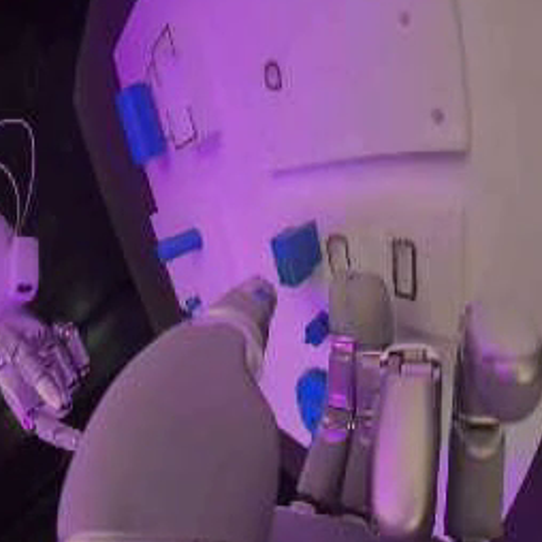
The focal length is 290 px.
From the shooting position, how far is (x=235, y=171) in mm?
197

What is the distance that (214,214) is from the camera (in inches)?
9.40

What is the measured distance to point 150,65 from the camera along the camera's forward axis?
0.711 ft

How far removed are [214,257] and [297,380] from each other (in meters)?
0.115

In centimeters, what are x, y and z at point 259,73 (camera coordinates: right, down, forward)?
(-0.7, -8.6, 14.8)

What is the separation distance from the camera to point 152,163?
303mm

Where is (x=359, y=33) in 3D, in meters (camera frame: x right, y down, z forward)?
(0.034, -0.078, 0.102)

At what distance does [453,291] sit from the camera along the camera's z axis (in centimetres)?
11.0

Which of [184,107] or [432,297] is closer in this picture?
[432,297]

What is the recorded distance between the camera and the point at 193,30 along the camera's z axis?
169 mm

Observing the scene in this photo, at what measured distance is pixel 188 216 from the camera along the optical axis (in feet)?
0.902

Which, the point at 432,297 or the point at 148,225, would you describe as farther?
the point at 148,225

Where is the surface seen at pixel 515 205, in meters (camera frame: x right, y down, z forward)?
(0.088, -0.024, 0.084)

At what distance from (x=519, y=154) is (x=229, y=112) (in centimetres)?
15.7

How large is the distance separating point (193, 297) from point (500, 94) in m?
0.299

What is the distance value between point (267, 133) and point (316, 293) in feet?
0.275

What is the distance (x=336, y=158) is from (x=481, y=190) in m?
0.064

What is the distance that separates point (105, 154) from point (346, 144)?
0.452 meters

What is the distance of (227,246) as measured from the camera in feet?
0.788

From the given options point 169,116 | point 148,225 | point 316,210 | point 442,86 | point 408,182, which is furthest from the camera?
point 148,225

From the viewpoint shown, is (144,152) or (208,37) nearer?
(208,37)

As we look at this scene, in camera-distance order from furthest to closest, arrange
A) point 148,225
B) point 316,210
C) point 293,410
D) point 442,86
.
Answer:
point 148,225
point 293,410
point 316,210
point 442,86

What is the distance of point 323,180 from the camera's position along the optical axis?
148 mm
